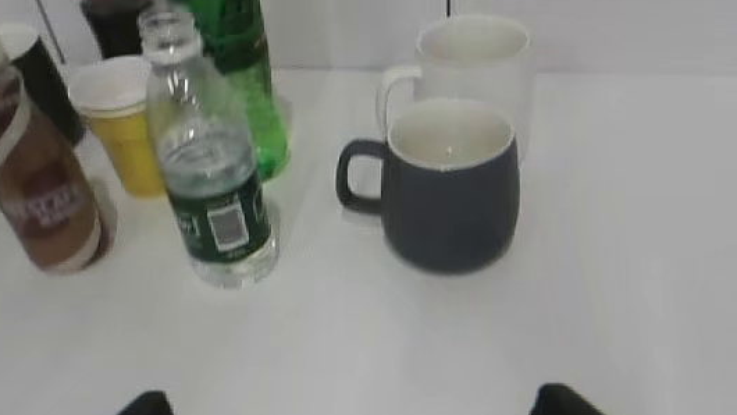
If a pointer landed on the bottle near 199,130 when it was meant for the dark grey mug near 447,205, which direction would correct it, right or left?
right

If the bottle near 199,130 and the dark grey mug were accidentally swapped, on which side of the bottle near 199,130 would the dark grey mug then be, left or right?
left

